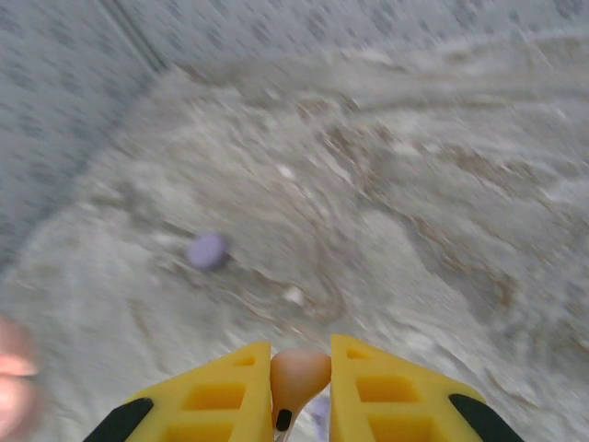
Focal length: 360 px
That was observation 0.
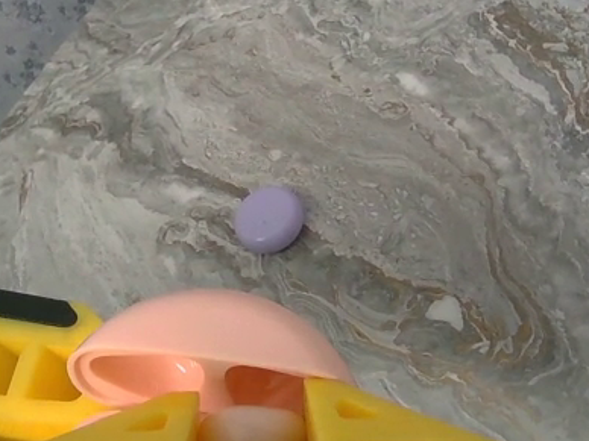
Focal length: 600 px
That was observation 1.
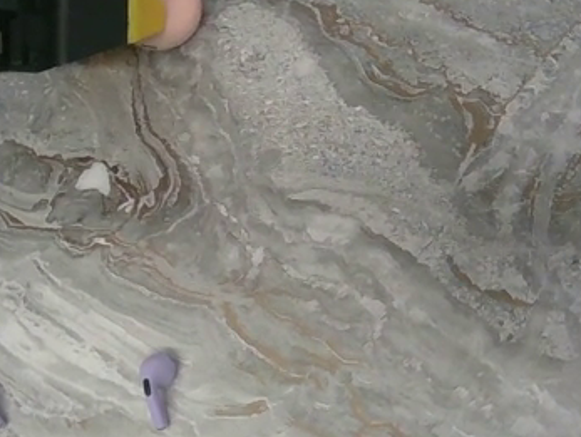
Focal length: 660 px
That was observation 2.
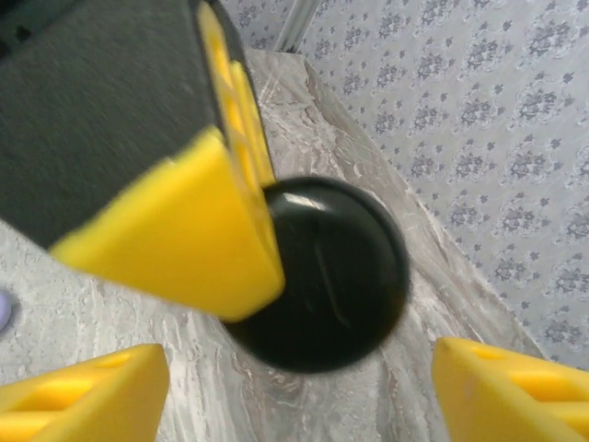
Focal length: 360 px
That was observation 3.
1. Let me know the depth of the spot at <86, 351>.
11.5 inches
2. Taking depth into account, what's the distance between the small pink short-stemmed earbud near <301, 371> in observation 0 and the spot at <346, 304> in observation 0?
11.2 inches
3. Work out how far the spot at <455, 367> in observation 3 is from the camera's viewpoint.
3.2 inches
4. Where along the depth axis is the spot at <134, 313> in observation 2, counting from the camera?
12.4 inches
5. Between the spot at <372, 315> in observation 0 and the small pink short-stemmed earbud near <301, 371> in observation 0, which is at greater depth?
The spot at <372, 315> in observation 0
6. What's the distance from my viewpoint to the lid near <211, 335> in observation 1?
3.7 inches
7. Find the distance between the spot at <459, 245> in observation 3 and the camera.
25.0 inches
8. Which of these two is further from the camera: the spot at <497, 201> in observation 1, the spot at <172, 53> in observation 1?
The spot at <172, 53> in observation 1
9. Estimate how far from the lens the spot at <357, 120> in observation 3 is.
29.6 inches
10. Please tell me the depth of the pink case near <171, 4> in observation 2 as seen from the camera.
14.0 inches
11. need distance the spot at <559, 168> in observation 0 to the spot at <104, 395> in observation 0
21.4 inches
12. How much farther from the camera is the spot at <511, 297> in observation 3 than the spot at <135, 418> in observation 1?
20.2 inches
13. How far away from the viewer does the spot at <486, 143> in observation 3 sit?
22.7 inches
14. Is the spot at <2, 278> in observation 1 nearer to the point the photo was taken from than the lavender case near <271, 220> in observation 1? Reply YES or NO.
NO
